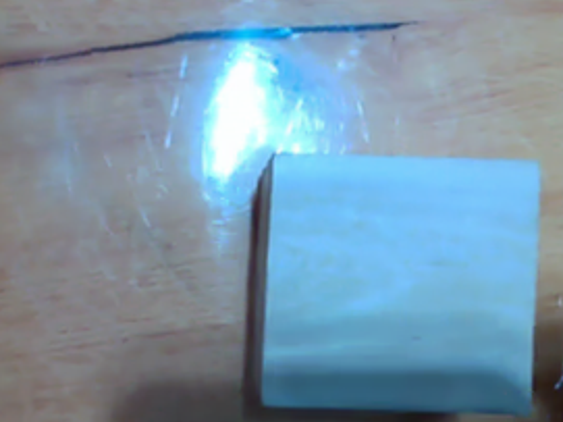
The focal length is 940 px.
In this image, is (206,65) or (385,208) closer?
(385,208)

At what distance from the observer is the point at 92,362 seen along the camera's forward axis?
26.4 centimetres

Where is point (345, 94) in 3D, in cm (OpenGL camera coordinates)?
(1.8, 3.3, -27.3)

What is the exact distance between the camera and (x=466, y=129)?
0.901 feet

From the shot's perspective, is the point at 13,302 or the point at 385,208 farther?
the point at 13,302

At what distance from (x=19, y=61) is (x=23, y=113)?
15 mm

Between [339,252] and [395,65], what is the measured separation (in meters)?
0.091

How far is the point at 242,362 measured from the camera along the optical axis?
267 mm

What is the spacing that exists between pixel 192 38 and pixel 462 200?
106 mm

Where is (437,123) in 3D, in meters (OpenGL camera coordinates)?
(0.045, 0.025, -0.274)

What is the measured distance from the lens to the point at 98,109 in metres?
0.268

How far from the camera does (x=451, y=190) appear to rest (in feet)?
0.658

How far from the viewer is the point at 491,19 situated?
0.276m

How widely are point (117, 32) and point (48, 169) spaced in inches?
1.73

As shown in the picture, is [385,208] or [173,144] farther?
[173,144]

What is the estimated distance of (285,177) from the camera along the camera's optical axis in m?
0.202

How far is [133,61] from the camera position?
269mm

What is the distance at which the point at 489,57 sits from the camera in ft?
0.906

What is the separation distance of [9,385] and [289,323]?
0.338 ft

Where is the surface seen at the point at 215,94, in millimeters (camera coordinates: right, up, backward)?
(-19, 33, -270)

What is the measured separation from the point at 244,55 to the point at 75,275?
8.0cm
